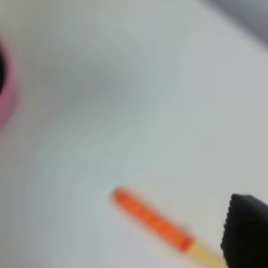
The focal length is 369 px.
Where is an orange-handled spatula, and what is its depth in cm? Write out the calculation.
Location: (154, 221)
Endpoints: (165, 241), (177, 224)
Size in pixels = sqrt((177 - 165)^2 + (241 - 224)^2) = 21 px
Actual size ≈ 1.8 cm
Distance = focal length * actual size / size in pixels = 369 * 1.8 / 21 = 31.6 cm
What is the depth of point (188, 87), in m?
0.353
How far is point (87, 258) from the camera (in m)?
0.313
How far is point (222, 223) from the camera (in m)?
0.322
